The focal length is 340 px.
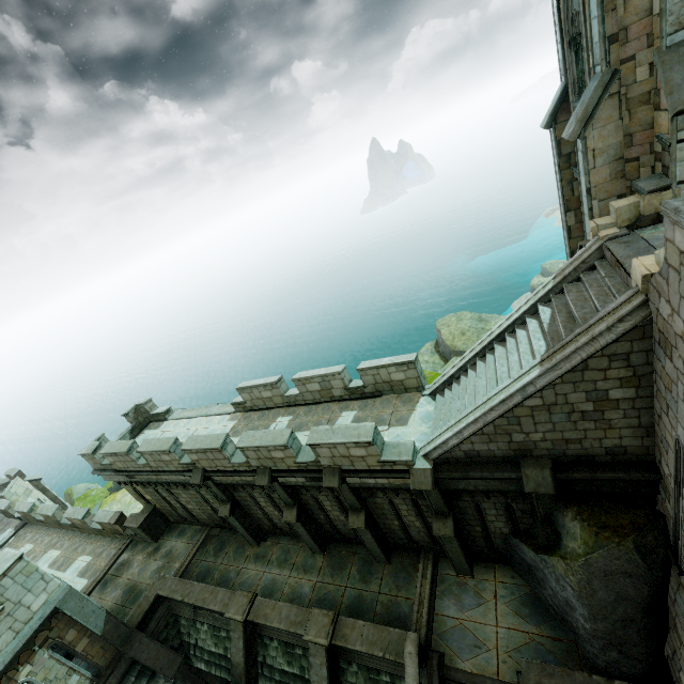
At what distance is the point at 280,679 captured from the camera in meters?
11.9

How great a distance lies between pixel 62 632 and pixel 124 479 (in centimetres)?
619

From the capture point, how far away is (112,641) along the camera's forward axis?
507 inches

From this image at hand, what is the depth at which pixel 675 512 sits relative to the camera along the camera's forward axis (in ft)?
21.7

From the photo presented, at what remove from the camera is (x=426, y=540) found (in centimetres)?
1181

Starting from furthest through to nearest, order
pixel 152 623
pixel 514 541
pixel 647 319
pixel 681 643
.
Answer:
pixel 152 623 → pixel 514 541 → pixel 681 643 → pixel 647 319

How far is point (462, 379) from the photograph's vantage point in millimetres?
10648

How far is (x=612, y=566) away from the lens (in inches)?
292

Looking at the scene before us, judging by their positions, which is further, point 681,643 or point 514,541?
point 514,541

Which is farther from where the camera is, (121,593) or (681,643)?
(121,593)

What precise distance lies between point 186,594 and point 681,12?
22001 millimetres

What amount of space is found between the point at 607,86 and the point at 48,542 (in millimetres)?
35079

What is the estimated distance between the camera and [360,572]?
41.3 feet

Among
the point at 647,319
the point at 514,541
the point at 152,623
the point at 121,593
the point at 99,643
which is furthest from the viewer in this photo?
the point at 121,593

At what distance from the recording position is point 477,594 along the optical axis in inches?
423

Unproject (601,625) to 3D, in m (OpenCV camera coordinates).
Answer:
(6.01, 6.58, 7.93)

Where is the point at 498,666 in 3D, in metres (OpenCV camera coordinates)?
(4.22, 8.74, 9.22)

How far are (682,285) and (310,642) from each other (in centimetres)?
1315

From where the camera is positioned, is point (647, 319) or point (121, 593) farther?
point (121, 593)

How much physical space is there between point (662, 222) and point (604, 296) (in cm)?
238

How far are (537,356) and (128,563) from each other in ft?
70.5

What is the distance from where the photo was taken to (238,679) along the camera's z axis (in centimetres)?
1191

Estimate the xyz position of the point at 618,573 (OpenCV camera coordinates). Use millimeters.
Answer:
(5983, 5011, 7406)
